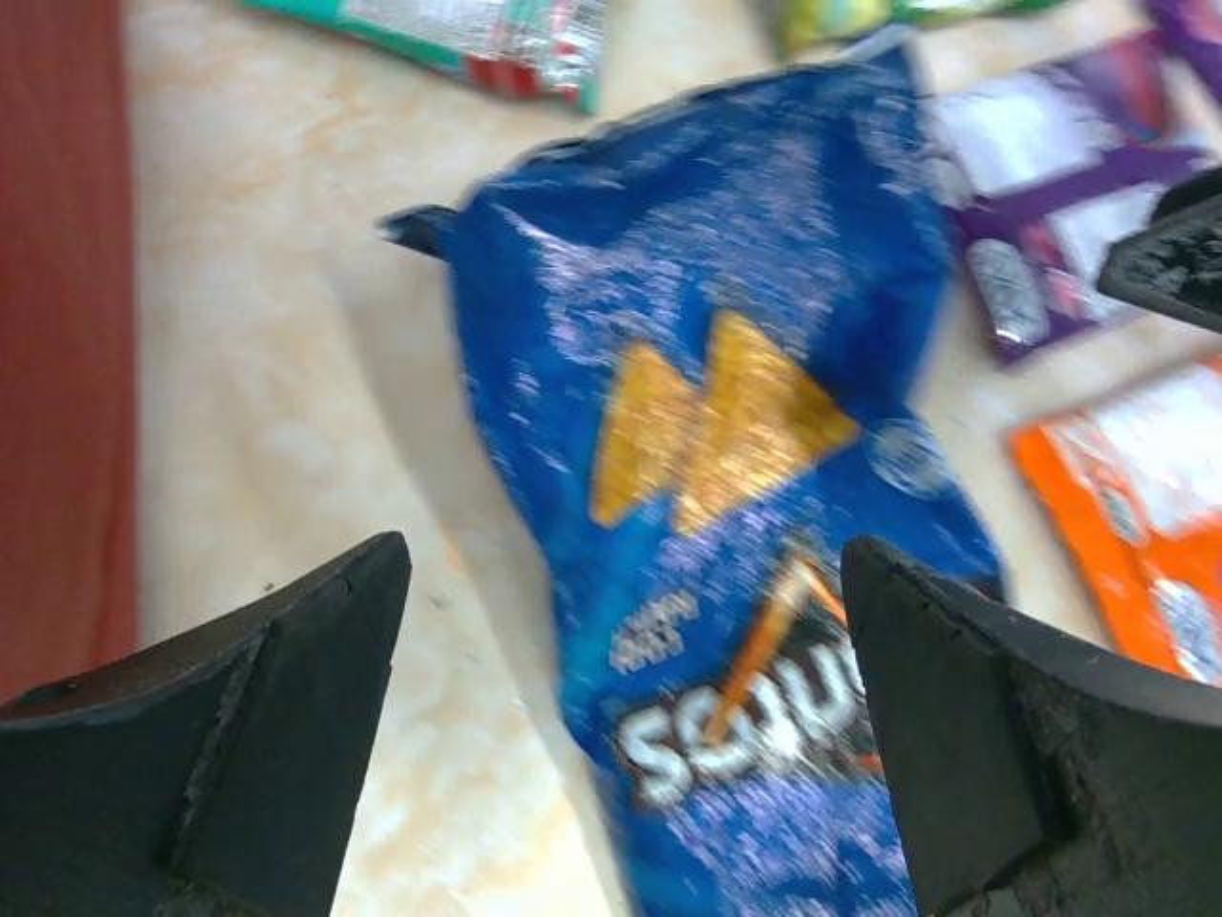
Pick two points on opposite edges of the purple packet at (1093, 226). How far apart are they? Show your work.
Actual size ~ 12.4 cm
Opposite edges: (1037, 65), (1125, 317)
Apparent size = sqrt((1125 - 1037)**2 + (317 - 65)**2) = 267 px
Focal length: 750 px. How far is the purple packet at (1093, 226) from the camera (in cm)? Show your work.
Distance from the camera = focal length * actual size / apparent size = 750 * 12.4 / 267 = 34.8 cm
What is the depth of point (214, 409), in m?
0.270
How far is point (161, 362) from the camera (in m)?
0.270
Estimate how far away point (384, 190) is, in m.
0.298
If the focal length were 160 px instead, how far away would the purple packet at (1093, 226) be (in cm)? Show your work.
Distance from the camera = focal length * actual size / apparent size = 160 * 12.4 / 267 = 7.4 cm
